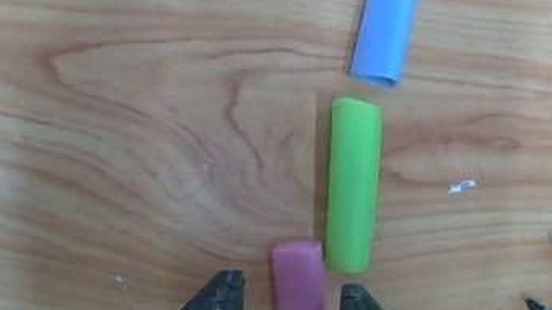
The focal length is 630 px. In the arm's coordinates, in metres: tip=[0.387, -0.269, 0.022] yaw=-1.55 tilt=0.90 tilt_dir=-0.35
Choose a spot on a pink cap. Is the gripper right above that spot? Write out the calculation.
Pink cap: at (300, 281)
Spot straight below the gripper: (284, 292)
Gap right in the picture ≈ 0.003 m
Gap up in the picture ≈ 0.003 m
Picture right, in the arm's axes = (cos(yaw), sin(yaw)) = (cos(-1.55), sin(-1.55)) = (0.021, -1.000)
Picture up, in the arm's axes = (-sin(yaw), cos(yaw)) = (1.000, 0.021)
Move = gap right · picture right + gap up · picture up = 0.003 · (0.021, -1.000) + 0.003 · (1.000, 0.021) = (0.003, -0.003) m
Target = tip + move = (0.387, -0.269) + (0.003, -0.003) = (0.390, -0.272) m
Length of the move = √(0.003² + (-0.003)²) = 0.004 m
Lined up (within 0.02 m)? 0.004 < 0.02, so yes
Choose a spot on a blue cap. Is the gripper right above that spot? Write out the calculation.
Blue cap: at (385, 26)
Spot straight below the gripper: (284, 292)
Gap right in the picture ≈ 0.022 m
Gap up in the picture ≈ 0.065 m
Picture right, in the arm's axes = (cos(yaw), sin(yaw)) = (cos(-1.55), sin(-1.55)) = (0.021, -1.000)
Picture up, in the arm's axes = (-sin(yaw), cos(yaw)) = (1.000, 0.021)
Move = gap right · picture right + gap up · picture up = 0.022 · (0.021, -1.000) + 0.065 · (1.000, 0.021) = (0.065, -0.021) m
Target = tip + move = (0.387, -0.269) + (0.065, -0.021) = (0.452, -0.290) m
Length of the move = √(0.065² + (-0.021)²) = 0.068 m
Lined up (within 0.02 m)? 0.068 ≥ 0.02, so no
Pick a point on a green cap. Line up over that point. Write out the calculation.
Green cap: at (353, 118)
Spot straight below the gripper: (284, 292)
Gap right in the picture ≈ 0.014 m
Gap up in the picture ≈ 0.042 m
Picture right, in the arm's axes = (cos(yaw), sin(yaw)) = (cos(-1.55), sin(-1.55)) = (0.021, -1.000)
Picture up, in the arm's axes = (-sin(yaw), cos(yaw)) = (1.000, 0.021)
Move = gap right · picture right + gap up · picture up = 0.014 · (0.021, -1.000) + 0.042 · (1.000, 0.021) = (0.042, -0.013) m
Target = tip + move = (0.387, -0.269) + (0.042, -0.013) = (0.429, -0.282) m
Length of the move = √(0.042² + (-0.013)²) = 0.044 m
Lined up already (within 0.02 m)? 0.044 ≥ 0.02, so no
